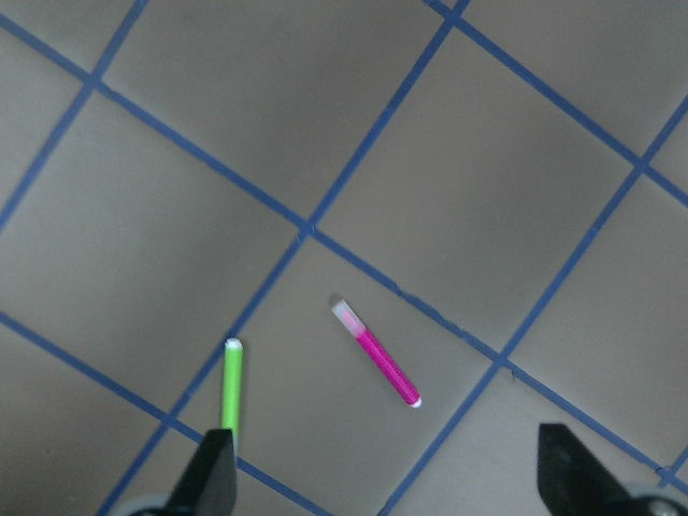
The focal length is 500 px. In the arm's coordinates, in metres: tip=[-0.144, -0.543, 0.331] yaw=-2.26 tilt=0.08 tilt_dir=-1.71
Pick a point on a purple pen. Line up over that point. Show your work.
Purple pen: at (342, 311)
Going straight down, the gripper lands at: (337, 293)
Offset right in the image ≈ 0.004 m
Offset up in the image ≈ -0.016 m
Image right, in the arm's axes = (cos(yaw), sin(yaw)) = (cos(-2.26), sin(-2.26)) = (-0.636, -0.772)
Image up, in the arm's axes = (-sin(yaw), cos(yaw)) = (0.772, -0.636)
Move = offset right * image right + offset up * image up = 0.004 * (-0.636, -0.772) + (-0.016) * (0.772, -0.636) = (-0.015, 0.007) m
New position = tip + move = (-0.144, -0.543) + (-0.015, 0.007) = (-0.159, -0.536) m
Length of the move = sqrt((-0.015)^2 + 0.007^2) = 0.017 m
Lined up already (within 0.02 m)? 0.017 < 0.02, so yes
